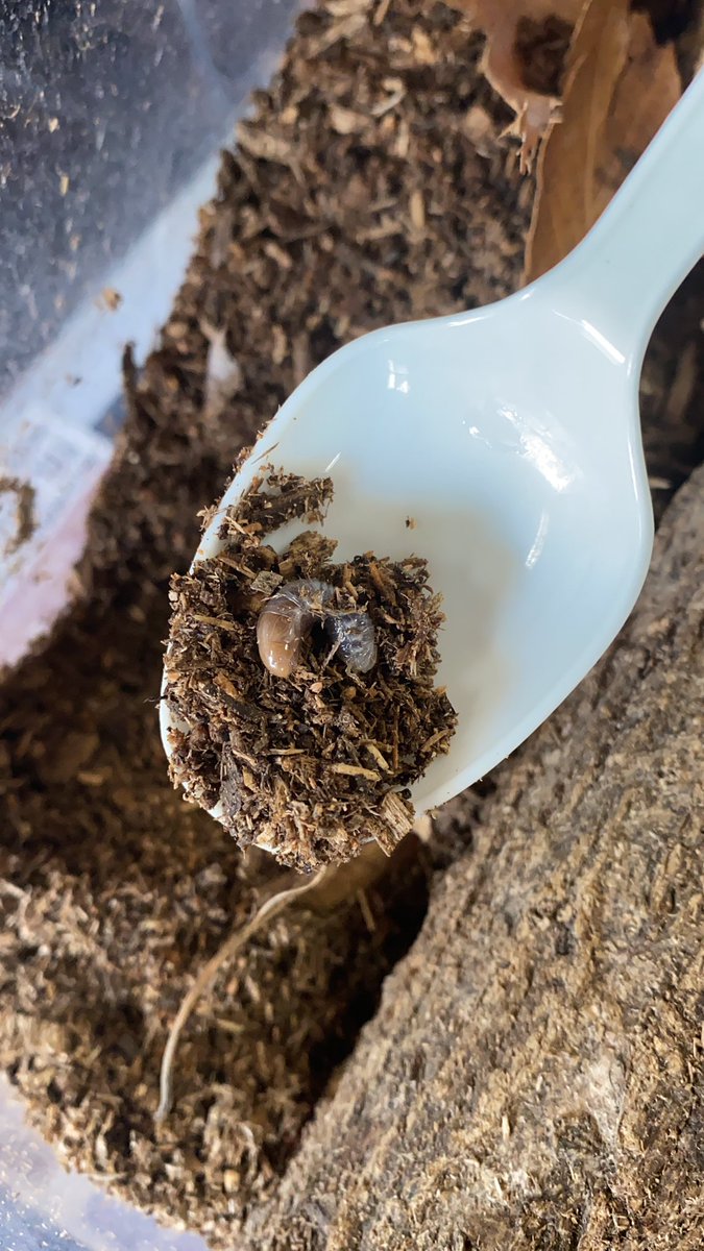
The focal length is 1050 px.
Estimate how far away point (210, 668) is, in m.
0.10
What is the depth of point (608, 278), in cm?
10.6
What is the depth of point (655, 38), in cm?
13.0
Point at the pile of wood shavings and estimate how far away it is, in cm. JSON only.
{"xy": [312, 715], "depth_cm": 10.3}
